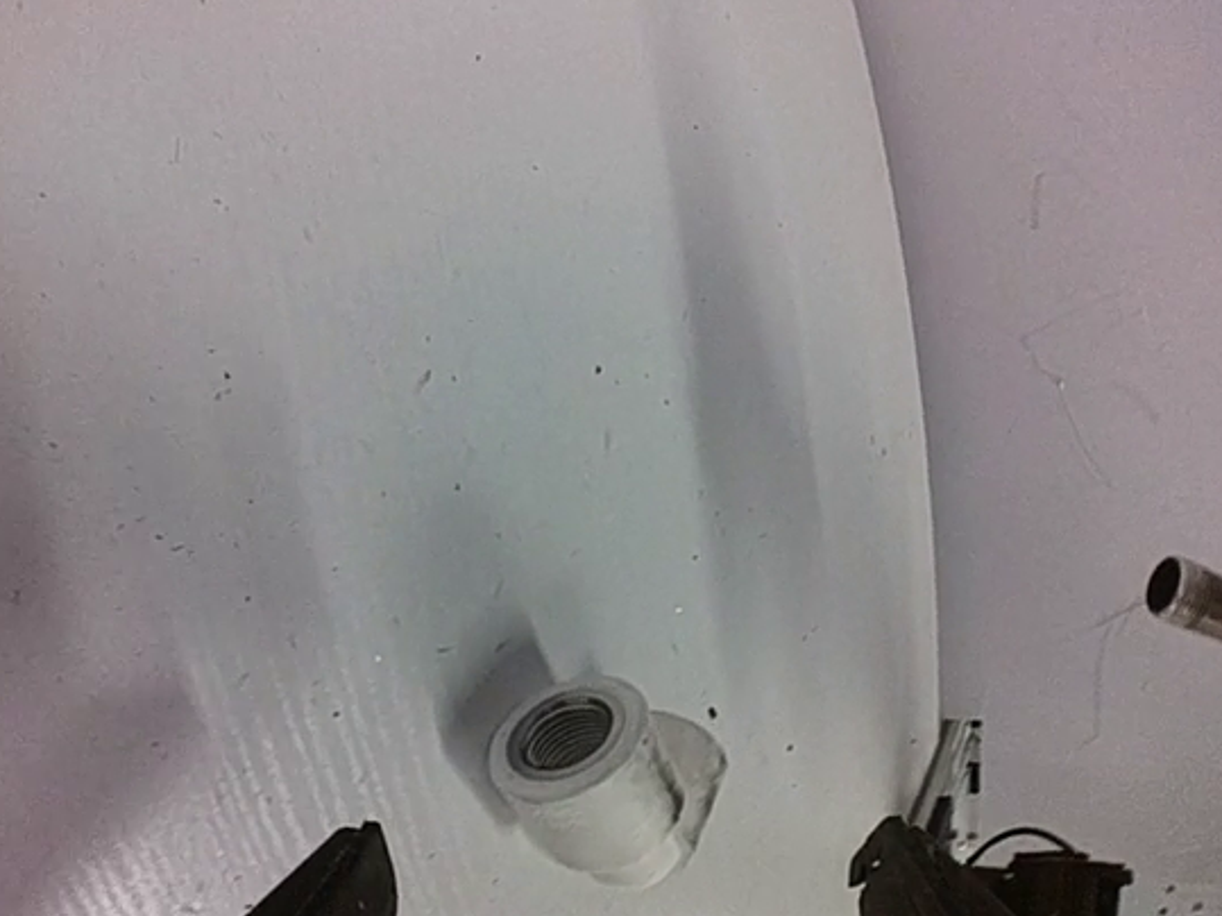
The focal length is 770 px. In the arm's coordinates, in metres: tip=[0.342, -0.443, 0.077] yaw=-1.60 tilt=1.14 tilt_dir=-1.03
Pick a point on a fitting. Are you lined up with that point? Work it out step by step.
Fitting: at (592, 772)
Going straight down, the gripper lands at: (313, 768)
Gap right in the image ≈ 0.043 m
Gap up in the image ≈ -0.005 m
Image right, in the arm's axes = (cos(yaw), sin(yaw)) = (cos(-1.60), sin(-1.60)) = (-0.029, -1.000)
Image up, in the arm's axes = (-sin(yaw), cos(yaw)) = (1.000, -0.029)
Move = gap right × image right + gap up × image up = 0.043 × (-0.029, -1.000) + (-0.005) × (1.000, -0.029) = (-0.006, -0.043) m
Target = tip + move = (0.342, -0.443) + (-0.006, -0.043) = (0.336, -0.486) m
Distance to move = √((-0.006)² + (-0.043)²) = 0.043 m
Lined up (within 0.02 m)? 0.043 ≥ 0.02, so no
